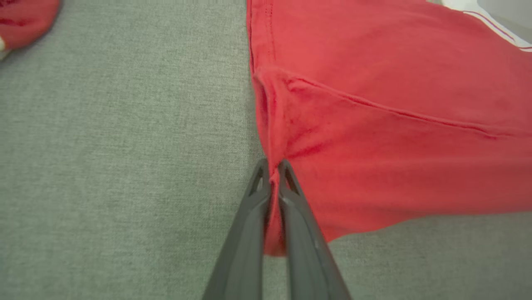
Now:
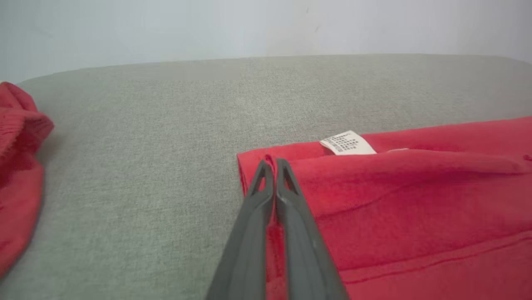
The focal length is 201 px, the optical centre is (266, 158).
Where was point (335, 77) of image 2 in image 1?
out of view
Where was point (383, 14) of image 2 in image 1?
out of view
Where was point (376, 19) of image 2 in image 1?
out of view
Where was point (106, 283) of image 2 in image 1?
[117, 63]
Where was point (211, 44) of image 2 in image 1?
out of view
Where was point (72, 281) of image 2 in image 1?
[88, 58]
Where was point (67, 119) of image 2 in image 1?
out of view
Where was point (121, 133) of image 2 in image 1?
out of view
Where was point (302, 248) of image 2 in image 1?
on the gripper
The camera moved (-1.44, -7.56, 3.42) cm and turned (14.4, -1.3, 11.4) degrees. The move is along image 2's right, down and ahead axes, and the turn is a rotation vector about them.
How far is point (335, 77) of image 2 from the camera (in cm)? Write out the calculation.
Match in image 1: out of view, so can't triangulate
Estimated depth ~ 26.6 cm
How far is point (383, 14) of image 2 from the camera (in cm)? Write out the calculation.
Match in image 1: out of view, so can't triangulate
Estimated depth ~ 47.5 cm
